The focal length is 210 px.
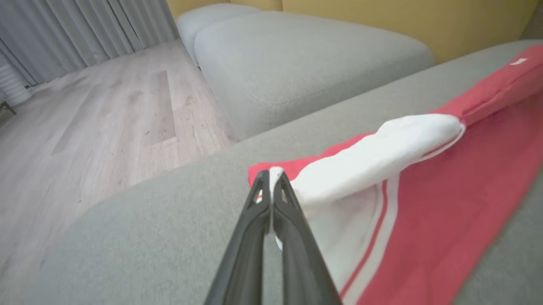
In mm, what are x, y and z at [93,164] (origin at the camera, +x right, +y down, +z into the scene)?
(-860, 13, 978)

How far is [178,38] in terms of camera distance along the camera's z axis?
2866 millimetres

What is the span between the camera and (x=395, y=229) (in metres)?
0.161

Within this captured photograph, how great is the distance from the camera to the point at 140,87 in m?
1.637

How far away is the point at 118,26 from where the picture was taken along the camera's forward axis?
252.0 centimetres

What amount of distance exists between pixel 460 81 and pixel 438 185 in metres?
0.256

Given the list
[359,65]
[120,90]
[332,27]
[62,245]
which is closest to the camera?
[62,245]

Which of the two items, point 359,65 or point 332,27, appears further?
point 332,27

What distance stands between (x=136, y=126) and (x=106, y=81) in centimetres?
126.8

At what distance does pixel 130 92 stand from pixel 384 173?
195.5 cm

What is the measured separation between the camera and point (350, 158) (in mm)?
152

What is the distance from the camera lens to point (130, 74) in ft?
6.464

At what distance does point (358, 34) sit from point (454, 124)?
0.580m

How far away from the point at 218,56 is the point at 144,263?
75.6 cm

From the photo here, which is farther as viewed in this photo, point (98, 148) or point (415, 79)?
point (98, 148)

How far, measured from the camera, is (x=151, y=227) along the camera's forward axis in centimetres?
22.5

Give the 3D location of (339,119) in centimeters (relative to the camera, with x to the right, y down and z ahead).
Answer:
(10.2, -6.3, 30.8)

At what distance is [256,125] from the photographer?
0.495 m

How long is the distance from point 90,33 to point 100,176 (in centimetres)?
270.1

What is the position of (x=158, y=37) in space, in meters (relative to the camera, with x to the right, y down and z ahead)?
(-1.539, -1.703, 2.768)

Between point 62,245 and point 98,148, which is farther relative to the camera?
point 98,148

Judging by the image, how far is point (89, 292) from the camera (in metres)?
0.184

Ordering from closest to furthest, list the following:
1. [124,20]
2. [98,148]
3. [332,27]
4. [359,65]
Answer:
[359,65] < [332,27] < [98,148] < [124,20]
